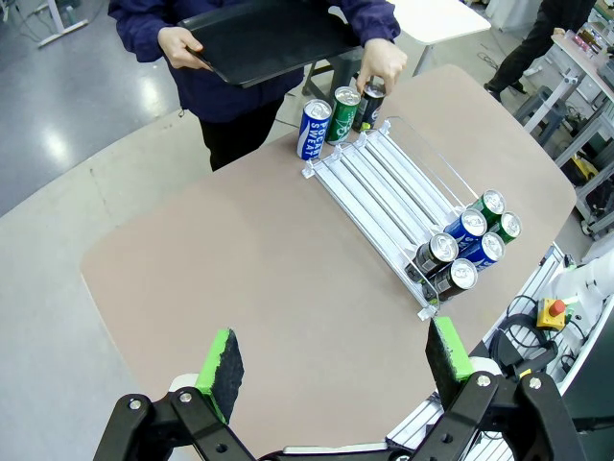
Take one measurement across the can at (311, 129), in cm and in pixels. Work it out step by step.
Actual size ≈ 4.8 cm
Edges: (301, 127), (325, 132)
Size in pixels = √((325 − 301)² + (132 − 127)²) = 25 px
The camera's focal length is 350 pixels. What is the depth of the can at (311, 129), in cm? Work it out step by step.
Depth = focal length × actual size ÷ size in pixels = 350 × 4.8 ÷ 25 = 67.2 cm
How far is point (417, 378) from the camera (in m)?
0.57
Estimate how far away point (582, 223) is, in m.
2.00
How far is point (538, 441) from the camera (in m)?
0.07
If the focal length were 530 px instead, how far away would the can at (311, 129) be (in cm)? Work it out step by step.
Depth = focal length × actual size ÷ size in pixels = 530 × 4.8 ÷ 25 = 101.8 cm
